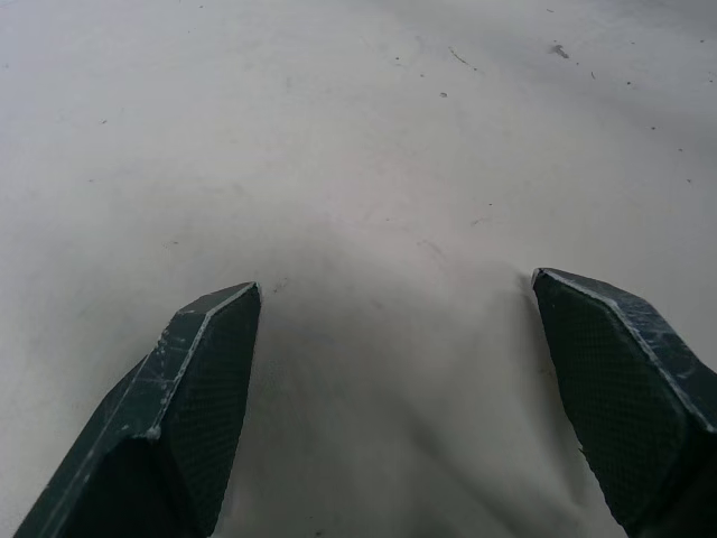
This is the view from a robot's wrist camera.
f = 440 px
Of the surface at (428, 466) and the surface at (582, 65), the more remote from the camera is the surface at (582, 65).
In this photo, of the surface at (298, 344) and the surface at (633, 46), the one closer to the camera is the surface at (298, 344).
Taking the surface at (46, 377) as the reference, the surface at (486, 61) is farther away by 59 mm.
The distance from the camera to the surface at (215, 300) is 82 mm.
